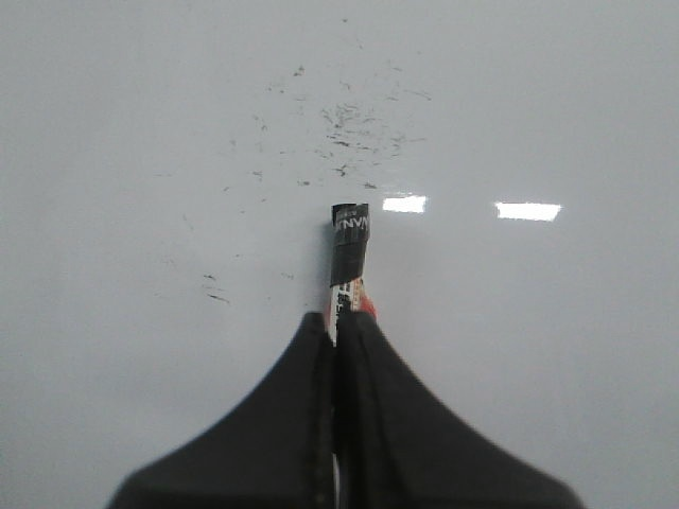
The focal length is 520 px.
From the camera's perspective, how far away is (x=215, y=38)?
0.32 meters

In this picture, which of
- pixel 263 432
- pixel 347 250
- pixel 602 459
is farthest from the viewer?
pixel 602 459

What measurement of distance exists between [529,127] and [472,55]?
0.06 m

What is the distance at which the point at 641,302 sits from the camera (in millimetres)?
315

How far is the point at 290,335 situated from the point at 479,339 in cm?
11.5

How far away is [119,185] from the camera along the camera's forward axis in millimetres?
323

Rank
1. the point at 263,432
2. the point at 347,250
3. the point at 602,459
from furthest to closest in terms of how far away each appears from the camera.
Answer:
the point at 602,459, the point at 347,250, the point at 263,432

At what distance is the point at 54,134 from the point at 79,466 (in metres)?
0.21

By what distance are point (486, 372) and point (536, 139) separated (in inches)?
5.70

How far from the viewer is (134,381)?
1.064 feet

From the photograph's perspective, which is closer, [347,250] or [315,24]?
[347,250]

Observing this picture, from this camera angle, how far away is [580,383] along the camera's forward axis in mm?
316

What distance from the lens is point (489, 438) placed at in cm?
31.7

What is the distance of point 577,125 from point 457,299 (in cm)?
12.8

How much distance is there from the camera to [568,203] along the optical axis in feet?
1.04

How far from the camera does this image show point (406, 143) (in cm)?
31.8

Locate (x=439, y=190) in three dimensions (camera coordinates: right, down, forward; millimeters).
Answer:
(61, -25, 318)

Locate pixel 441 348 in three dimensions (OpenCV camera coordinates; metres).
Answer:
(0.062, 0.072, 0.318)

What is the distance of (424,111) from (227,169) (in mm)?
126

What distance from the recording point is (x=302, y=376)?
90 mm

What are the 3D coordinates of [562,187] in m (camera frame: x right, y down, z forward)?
(0.135, -0.027, 0.317)

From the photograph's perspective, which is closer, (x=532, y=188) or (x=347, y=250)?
(x=347, y=250)
